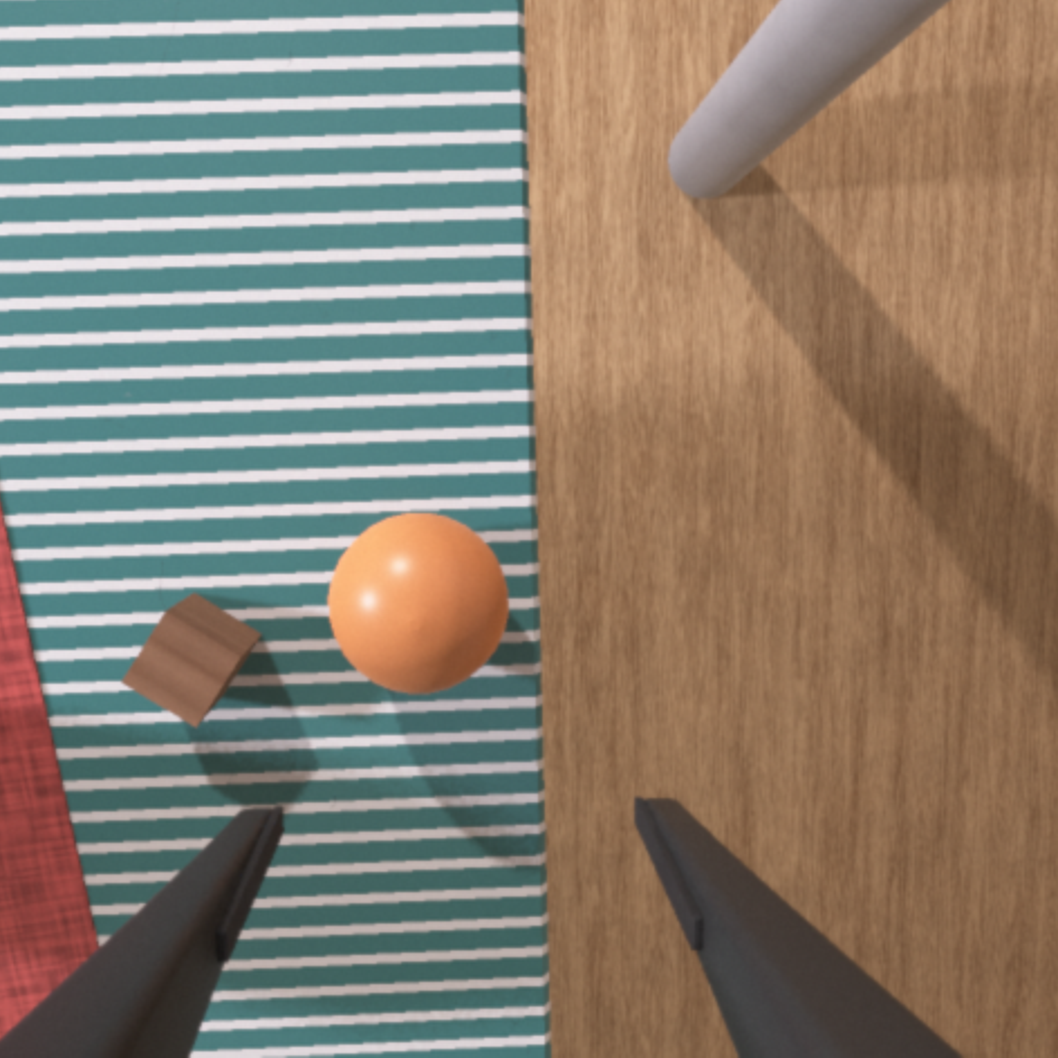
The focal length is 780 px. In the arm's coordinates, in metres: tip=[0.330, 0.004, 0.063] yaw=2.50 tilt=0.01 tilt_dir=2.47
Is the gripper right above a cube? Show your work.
Cube: pixel (191, 657)
Spot straight below the gripper: (456, 686)
Error right in the picture ≈ -0.064 m
Error up in the picture ≈ 0.016 m
Picture right, in the arm's axes = (cos(yaw), sin(yaw)) = (cos(2.50), sin(2.50)) = (-0.801, 0.598)
Picture up, in the arm's axes = (-sin(yaw), cos(yaw)) = (-0.598, -0.801)
Move = error right × picture right + error up × picture up = -0.064 × (-0.801, 0.598) + 0.016 × (-0.598, -0.801) = (0.042, -0.051) m
Goal = tip + move = (0.330, 0.004) + (0.042, -0.051) = (0.372, -0.047) m
Length of the move = √(0.042² + (-0.051)²) = 0.066 m
Lined up (within 0.02 m)? 0.066 ≥ 0.02, so no
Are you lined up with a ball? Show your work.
Ball: pixel (418, 604)
Spot straight below the gripper: (456, 686)
Error right in the picture ≈ -0.008 m
Error up in the picture ≈ 0.033 m
Picture right, in the arm's axes = (cos(yaw), sin(yaw)) = (cos(2.50), sin(2.50)) = (-0.801, 0.598)
Picture up, in the arm's axes = (-sin(yaw), cos(yaw)) = (-0.598, -0.801)
Move = error right × picture right + error up × picture up = -0.008 × (-0.801, 0.598) + 0.033 × (-0.598, -0.801) = (-0.013, -0.031) m
Goal = tip + move = (0.330, 0.004) + (-0.013, -0.031) = (0.317, -0.027) m
Length of the move = √((-0.013)² + (-0.031)²) = 0.034 m
Lined up (within 0.02 m)? 0.034 ≥ 0.02, so no
